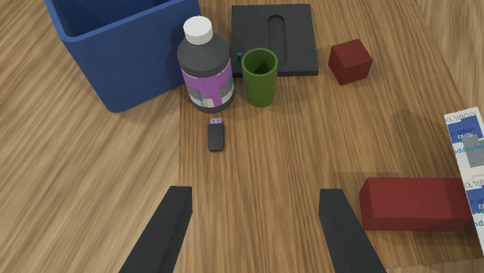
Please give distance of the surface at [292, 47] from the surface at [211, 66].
16 centimeters.

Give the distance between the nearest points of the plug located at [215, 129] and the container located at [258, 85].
4 centimeters.

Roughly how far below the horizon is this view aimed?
61°.

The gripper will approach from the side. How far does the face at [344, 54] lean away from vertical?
90°.

